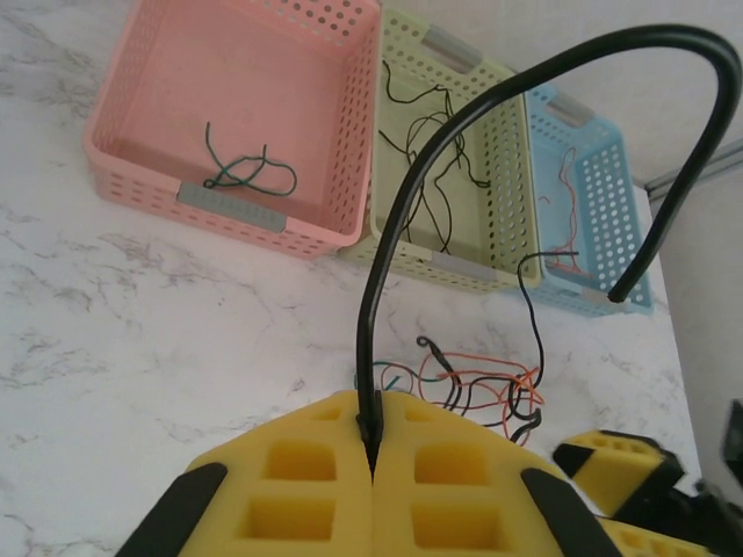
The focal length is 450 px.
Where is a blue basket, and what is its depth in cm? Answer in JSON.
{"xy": [563, 128], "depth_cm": 66.2}
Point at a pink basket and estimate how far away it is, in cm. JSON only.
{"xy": [280, 72], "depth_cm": 48.9}
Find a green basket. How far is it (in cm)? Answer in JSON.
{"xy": [493, 231], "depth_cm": 55.0}
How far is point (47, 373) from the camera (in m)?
0.315
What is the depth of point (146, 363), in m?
0.348
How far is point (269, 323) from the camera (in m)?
0.406
